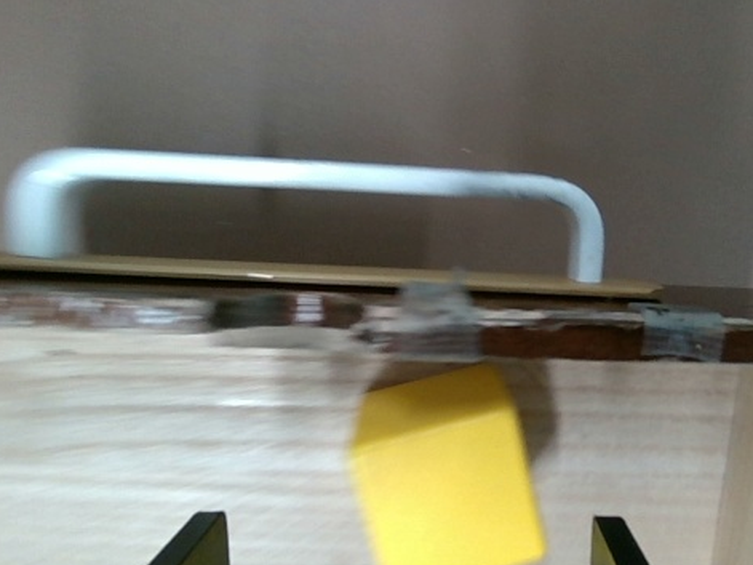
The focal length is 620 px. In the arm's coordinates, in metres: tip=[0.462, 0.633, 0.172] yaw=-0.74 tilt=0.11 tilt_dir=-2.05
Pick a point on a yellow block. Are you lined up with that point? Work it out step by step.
Yellow block: at (443, 476)
Spot straight below the gripper: (417, 484)
Error right in the image ≈ 0.008 m
Error up in the image ≈ 0.002 m
Image right, in the arm's axes = (cos(yaw), sin(yaw)) = (cos(-0.74), sin(-0.74)) = (0.738, -0.674)
Image up, in the arm's axes = (-sin(yaw), cos(yaw)) = (0.674, 0.738)
Move = error right × image right + error up × image up = 0.008 × (0.738, -0.674) + 0.002 × (0.674, 0.738) = (0.007, -0.004) m
Target = tip + move = (0.462, 0.633) + (0.007, -0.004) = (0.469, 0.629) m
Length of the move = √(0.007² + (-0.004)²) = 0.008 m
Lined up (within 0.02 m)? 0.008 < 0.02, so yes
